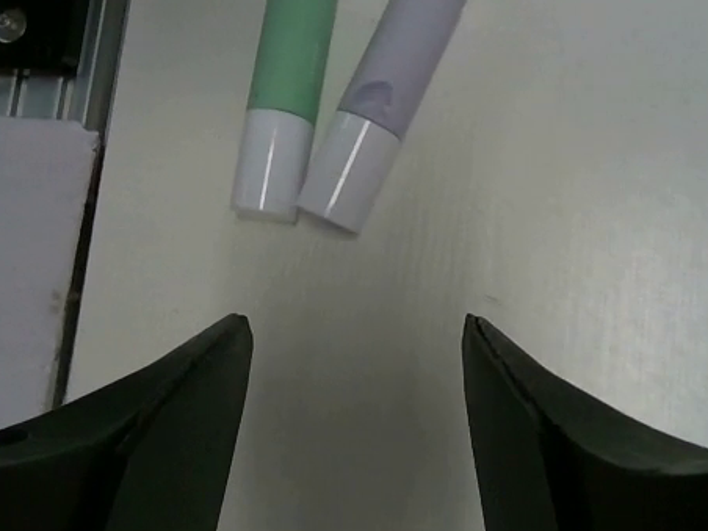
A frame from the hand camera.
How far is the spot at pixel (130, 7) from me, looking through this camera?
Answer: 33 centimetres.
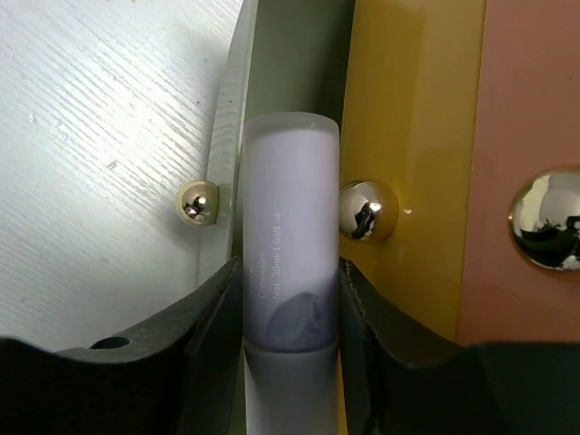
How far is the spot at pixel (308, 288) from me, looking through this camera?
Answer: 12 centimetres.
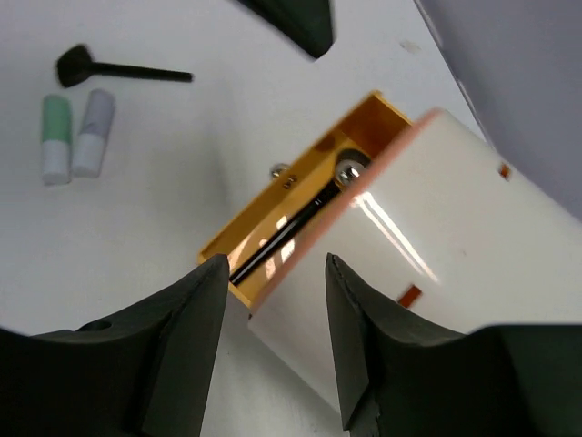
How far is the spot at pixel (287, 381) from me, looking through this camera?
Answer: 39 centimetres.
